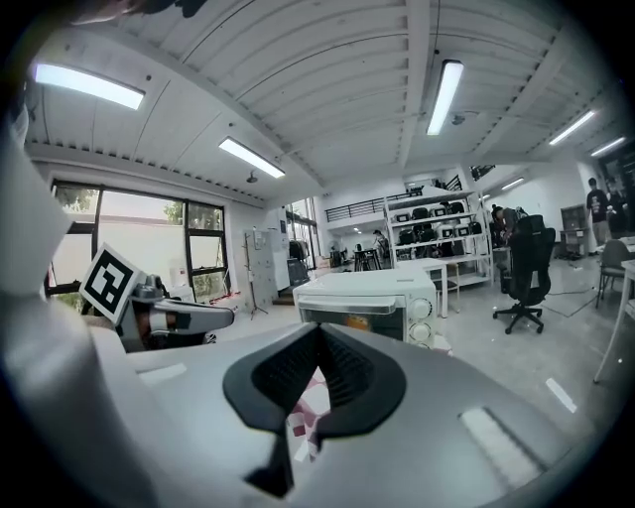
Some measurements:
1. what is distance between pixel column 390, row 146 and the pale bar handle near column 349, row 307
3.11 metres
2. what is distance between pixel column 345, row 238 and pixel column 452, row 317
3.73 metres
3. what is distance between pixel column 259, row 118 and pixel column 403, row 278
2.31 metres
